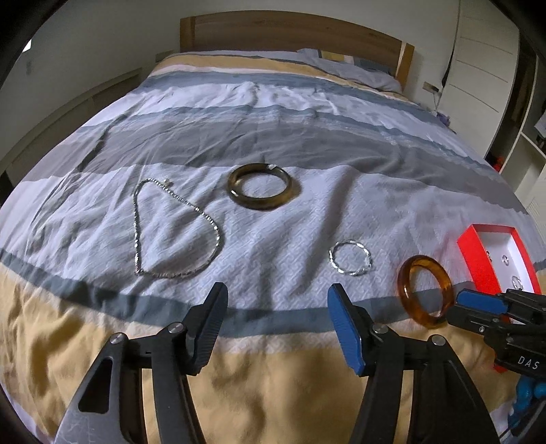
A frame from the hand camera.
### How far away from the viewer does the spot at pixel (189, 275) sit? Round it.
about 16 centimeters

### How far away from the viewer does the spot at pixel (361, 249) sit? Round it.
about 19 centimeters

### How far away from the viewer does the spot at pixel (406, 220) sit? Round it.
about 22 centimeters

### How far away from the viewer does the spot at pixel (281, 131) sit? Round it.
about 33 centimeters

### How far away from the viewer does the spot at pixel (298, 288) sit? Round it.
about 16 centimeters

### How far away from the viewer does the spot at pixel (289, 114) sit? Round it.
about 40 centimeters

